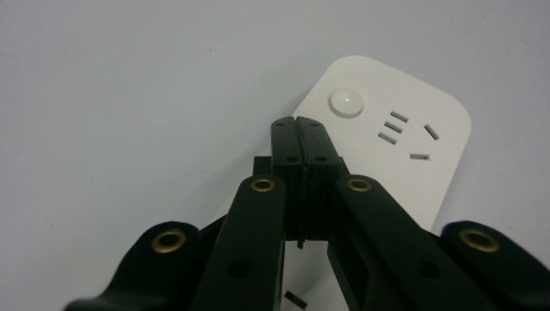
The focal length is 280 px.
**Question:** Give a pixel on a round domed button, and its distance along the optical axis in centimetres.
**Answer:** <346, 101>, 12 cm

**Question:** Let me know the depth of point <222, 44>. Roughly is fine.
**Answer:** 18 cm, roughly.

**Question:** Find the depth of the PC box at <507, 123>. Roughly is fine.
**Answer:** This photo doesn't show any PC box.

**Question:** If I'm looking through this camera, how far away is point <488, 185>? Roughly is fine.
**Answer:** Roughly 14 cm from the viewpoint.

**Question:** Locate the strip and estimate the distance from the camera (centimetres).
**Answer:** <402, 149>, 11 cm

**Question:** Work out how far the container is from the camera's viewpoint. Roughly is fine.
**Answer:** The camera can't see the container from here.

